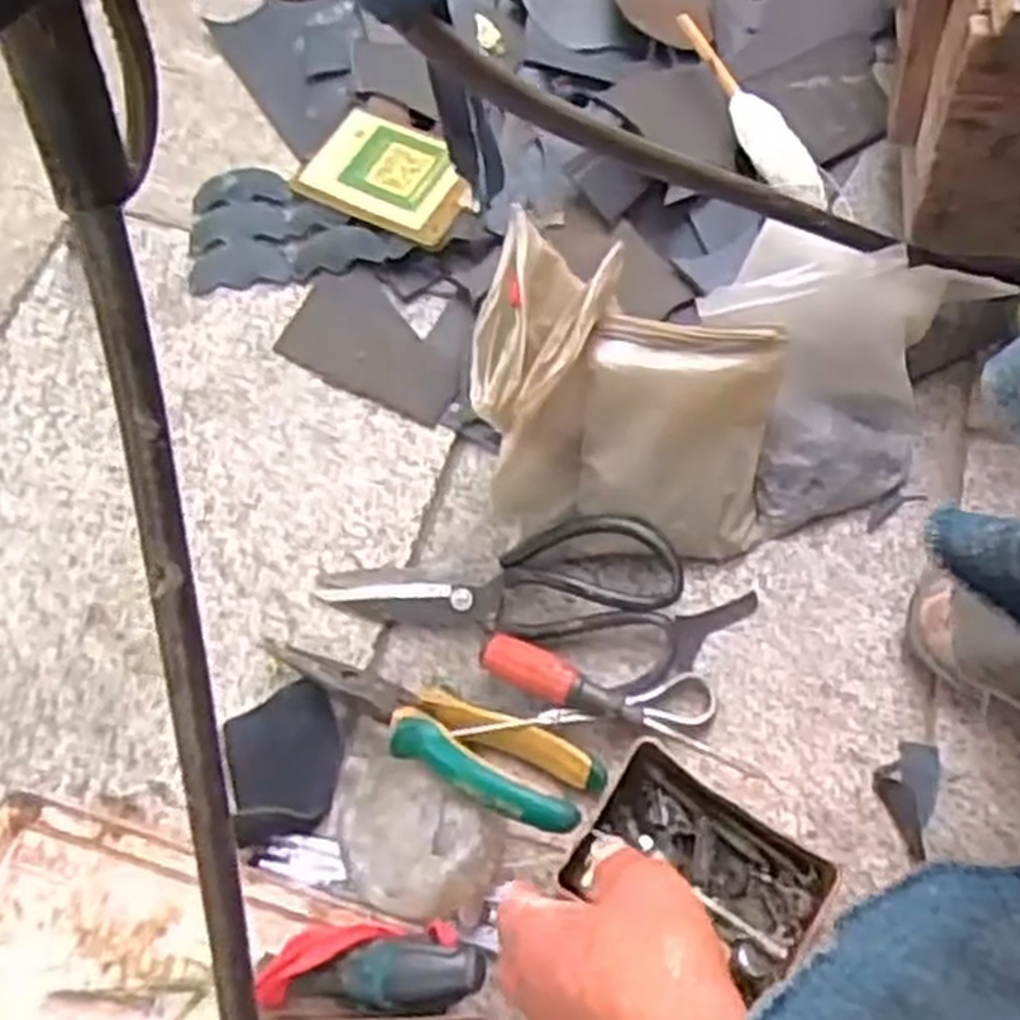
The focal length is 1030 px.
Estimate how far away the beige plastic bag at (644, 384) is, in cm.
55.7
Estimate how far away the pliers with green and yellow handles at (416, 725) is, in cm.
52.1
